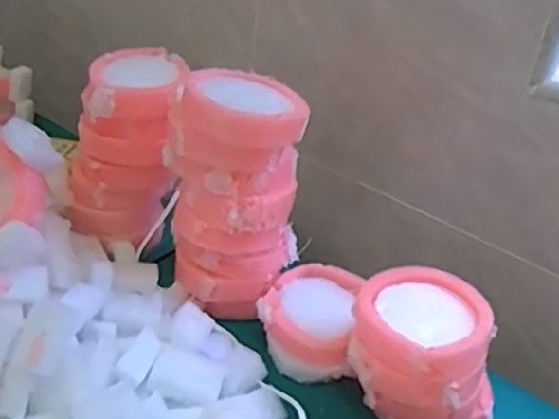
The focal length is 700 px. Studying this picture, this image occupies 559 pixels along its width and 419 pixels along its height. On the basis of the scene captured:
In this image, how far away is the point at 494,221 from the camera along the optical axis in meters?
0.762

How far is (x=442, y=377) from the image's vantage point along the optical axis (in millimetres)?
524

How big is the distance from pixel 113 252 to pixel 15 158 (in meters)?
0.173

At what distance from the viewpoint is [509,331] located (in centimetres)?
78.8

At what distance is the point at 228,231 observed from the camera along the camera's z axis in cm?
58.8

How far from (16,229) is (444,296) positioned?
0.340 metres

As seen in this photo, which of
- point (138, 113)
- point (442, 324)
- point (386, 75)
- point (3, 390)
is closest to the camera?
point (3, 390)

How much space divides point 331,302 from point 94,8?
70.5 centimetres

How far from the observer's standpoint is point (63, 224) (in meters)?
0.618

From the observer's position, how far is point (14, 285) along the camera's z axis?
1.735 feet

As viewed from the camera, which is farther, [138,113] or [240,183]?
[138,113]

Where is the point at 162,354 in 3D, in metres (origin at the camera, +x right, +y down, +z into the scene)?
(-0.091, 0.112, 0.546)

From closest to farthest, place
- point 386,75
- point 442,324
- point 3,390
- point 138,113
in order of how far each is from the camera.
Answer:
point 3,390
point 442,324
point 138,113
point 386,75

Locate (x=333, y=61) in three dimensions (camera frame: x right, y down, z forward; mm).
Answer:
(64, -178, 836)

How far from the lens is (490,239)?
2.541ft

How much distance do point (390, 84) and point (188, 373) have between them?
1.357 ft

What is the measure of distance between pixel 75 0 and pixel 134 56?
1.673 ft

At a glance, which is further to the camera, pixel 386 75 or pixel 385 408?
pixel 386 75

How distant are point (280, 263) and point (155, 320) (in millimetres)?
128

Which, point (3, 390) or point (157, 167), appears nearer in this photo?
point (3, 390)

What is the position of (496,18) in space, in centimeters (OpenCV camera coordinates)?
(20.7, -18.2, 66.8)

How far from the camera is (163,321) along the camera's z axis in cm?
59.3

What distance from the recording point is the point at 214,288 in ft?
2.096
